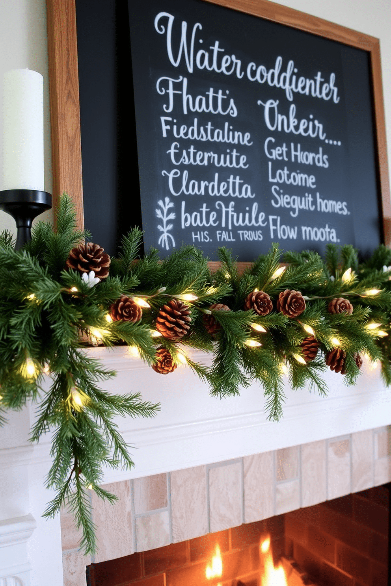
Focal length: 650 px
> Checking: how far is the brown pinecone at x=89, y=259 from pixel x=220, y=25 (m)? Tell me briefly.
0.7 m
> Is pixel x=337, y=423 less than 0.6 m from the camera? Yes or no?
no
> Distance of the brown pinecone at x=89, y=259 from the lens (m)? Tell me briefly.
Maybe 1.0 m.
